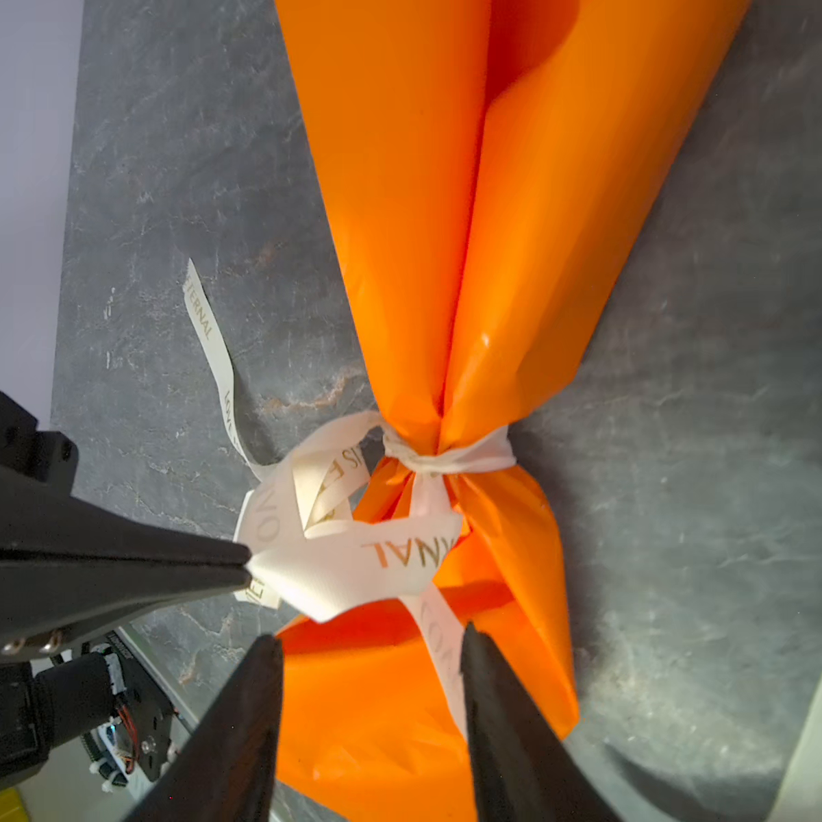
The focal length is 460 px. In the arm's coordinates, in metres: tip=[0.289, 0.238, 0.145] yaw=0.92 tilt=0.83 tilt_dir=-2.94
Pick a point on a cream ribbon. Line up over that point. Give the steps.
Cream ribbon: at (334, 563)
Going straight down, the gripper lands at: (536, 547)
Gap right in the picture ≈ -0.031 m
Gap up in the picture ≈ 0.006 m, after correcting for the viewing angle (in raw pixels, the point is below the landing spot)
Picture right, in the arm's axes = (cos(yaw), sin(yaw)) = (cos(0.92), sin(0.92)) = (0.606, 0.796)
Picture up, in the arm's axes = (-sin(yaw), cos(yaw)) = (-0.796, 0.606)
Move = gap right × picture right + gap up × picture up = -0.031 × (0.606, 0.796) + 0.006 × (-0.796, 0.606) = (-0.024, -0.021) m
Goal = tip + move = (0.289, 0.238) + (-0.024, -0.021) = (0.265, 0.217) m
Distance to move = √((-0.024)² + (-0.021)²) = 0.032 m
Lined up to begin with (within 0.02 m)? 0.032 ≥ 0.02, so no
